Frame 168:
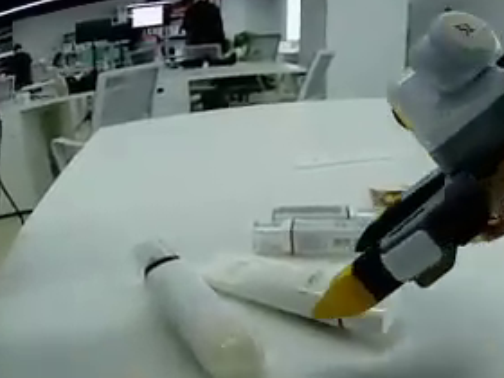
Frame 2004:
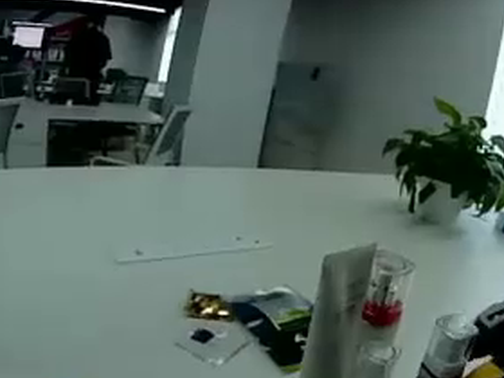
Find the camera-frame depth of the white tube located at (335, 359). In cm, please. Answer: 24.7
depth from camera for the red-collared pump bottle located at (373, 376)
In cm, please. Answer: 22.8
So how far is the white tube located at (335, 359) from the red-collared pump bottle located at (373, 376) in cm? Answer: 3.1
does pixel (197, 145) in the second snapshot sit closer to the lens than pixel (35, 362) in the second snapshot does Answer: No
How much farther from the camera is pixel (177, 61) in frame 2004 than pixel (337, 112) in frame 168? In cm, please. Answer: 214.3
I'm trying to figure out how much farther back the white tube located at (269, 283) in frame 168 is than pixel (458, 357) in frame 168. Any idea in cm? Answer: 8.6
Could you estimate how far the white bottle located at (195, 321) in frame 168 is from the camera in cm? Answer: 25.3
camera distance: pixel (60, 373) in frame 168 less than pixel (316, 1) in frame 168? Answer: Yes
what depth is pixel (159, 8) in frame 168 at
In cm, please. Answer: 499.0
